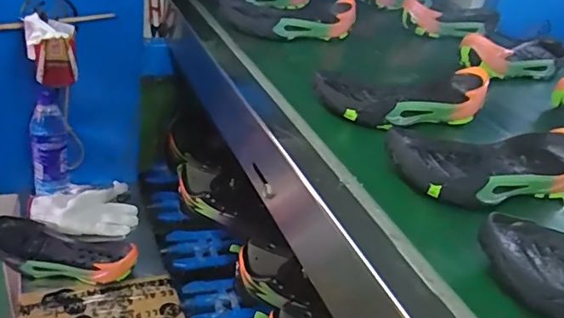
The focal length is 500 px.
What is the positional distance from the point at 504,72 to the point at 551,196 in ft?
1.091

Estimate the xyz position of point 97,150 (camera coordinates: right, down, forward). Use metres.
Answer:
(-0.380, -0.018, 0.997)

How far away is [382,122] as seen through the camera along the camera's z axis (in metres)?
0.596

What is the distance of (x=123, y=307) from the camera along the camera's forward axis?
752mm

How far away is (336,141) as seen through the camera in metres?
0.611

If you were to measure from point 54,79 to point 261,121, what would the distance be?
43.3 centimetres

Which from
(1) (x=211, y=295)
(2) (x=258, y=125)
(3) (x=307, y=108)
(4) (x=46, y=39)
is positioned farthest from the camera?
(1) (x=211, y=295)

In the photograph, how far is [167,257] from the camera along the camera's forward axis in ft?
3.031

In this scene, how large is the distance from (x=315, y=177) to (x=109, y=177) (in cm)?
67.0

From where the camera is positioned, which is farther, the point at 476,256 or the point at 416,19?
the point at 416,19

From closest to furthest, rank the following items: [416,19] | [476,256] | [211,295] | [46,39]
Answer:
[476,256]
[46,39]
[211,295]
[416,19]

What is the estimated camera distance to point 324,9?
89.5cm

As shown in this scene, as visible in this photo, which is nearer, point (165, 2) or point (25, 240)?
point (25, 240)

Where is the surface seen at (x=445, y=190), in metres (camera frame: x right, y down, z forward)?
(0.150, 0.031, 0.475)

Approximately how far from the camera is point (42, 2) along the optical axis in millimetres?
808

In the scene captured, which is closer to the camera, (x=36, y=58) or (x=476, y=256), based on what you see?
(x=476, y=256)

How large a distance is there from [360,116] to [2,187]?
0.730 m

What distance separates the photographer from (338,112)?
60.1 cm

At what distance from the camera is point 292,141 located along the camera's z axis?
53.7 centimetres

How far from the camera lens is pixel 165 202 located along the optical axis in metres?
1.046

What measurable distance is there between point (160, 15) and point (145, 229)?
0.398m

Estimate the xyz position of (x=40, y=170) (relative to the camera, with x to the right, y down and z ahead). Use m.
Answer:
(-0.443, 0.021, 0.877)

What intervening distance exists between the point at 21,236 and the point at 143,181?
33.0 cm
